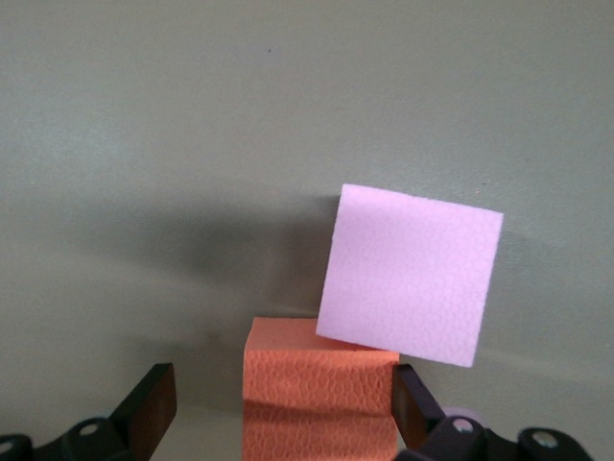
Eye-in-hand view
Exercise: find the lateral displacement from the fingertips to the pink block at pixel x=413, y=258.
Roughly 1.9 in to the right.
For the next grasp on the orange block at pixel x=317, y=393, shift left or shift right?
Right!
